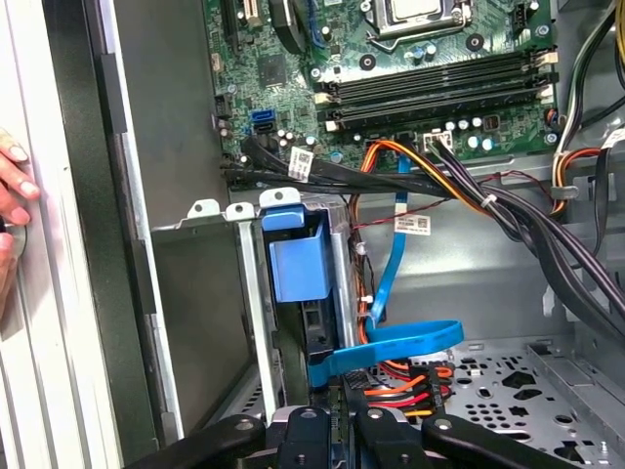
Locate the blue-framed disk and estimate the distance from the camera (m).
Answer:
[294,264], 0.164 m

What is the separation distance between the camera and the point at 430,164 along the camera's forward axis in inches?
9.27

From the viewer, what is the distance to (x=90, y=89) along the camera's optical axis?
15.4cm

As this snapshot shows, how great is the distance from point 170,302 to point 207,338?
0.159ft

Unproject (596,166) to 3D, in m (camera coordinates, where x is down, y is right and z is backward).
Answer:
(-0.041, 0.158, -0.211)

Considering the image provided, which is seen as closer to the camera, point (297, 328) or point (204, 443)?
point (204, 443)

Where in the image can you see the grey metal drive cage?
[252,312]

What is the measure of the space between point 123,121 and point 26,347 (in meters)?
0.350

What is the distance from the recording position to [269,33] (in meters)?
0.295

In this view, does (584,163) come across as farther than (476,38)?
No

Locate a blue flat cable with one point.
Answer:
(392, 342)

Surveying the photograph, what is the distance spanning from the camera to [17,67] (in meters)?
0.358

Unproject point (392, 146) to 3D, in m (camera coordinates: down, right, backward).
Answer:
(-0.061, 0.053, -0.253)

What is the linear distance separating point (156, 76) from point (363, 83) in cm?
14.3

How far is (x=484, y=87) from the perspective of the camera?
265mm

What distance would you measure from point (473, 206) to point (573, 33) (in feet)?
0.506

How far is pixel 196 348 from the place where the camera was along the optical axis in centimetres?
23.3

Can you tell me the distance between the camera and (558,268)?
0.187 metres

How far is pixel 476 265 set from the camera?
0.304 metres

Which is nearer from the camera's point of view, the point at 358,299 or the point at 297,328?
the point at 297,328
